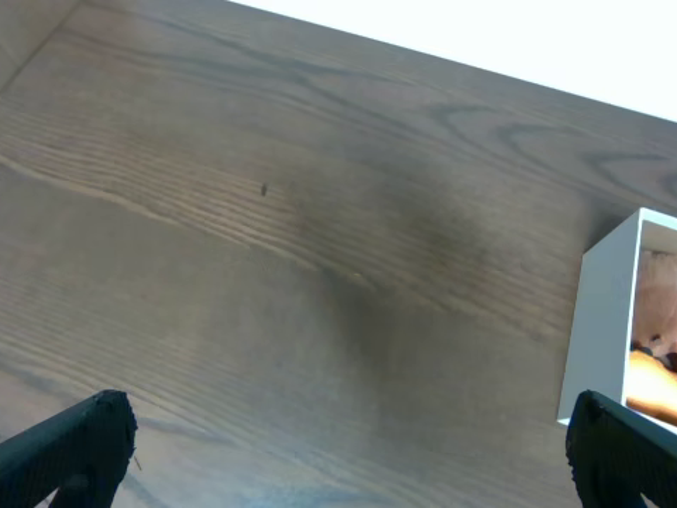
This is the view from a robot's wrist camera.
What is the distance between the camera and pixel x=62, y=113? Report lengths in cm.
55.7
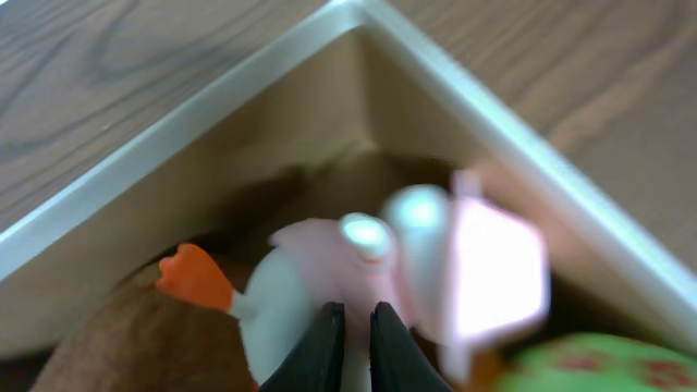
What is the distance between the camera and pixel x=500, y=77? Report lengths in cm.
20.7
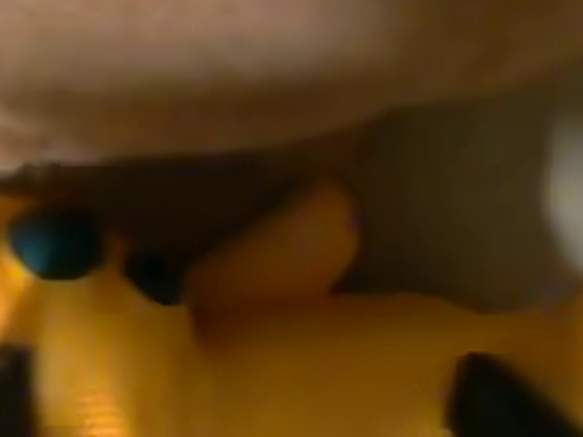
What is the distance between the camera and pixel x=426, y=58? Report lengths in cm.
7.8
